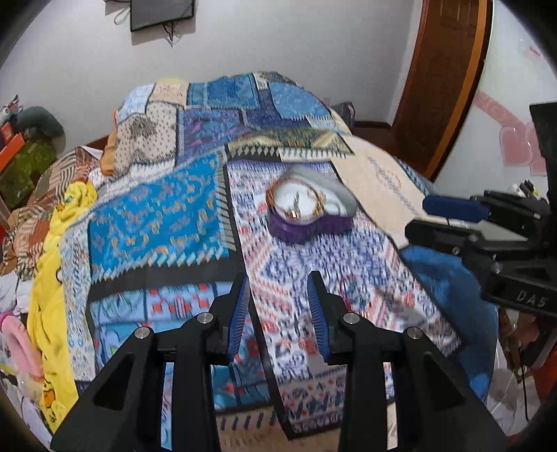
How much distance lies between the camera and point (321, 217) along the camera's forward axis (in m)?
0.212

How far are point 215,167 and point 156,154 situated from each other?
28.4 cm

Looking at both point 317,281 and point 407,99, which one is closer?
point 317,281

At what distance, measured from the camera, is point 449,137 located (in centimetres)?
83.2

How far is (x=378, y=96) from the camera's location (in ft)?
5.471

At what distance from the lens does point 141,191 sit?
25.5 cm

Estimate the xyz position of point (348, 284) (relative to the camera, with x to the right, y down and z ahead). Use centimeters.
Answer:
(6.7, 5.8, 19.4)

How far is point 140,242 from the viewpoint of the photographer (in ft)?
0.687

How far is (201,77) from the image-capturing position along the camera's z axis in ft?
3.658

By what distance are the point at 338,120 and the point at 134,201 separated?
0.718 meters

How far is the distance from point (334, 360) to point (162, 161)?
0.530 m

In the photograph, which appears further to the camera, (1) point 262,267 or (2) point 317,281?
(1) point 262,267

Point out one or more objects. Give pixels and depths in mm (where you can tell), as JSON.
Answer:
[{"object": "brown door", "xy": [442, 80]}, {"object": "yellow cloth", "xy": [53, 279]}, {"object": "box", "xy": [308, 228], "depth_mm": 212}]

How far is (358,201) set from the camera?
285 millimetres

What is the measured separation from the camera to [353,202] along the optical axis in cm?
23.6

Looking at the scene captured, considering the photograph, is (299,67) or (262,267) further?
(299,67)

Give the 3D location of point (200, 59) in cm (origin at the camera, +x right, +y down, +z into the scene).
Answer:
(-50.8, -106.4, 101.2)

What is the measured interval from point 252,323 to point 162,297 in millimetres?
83
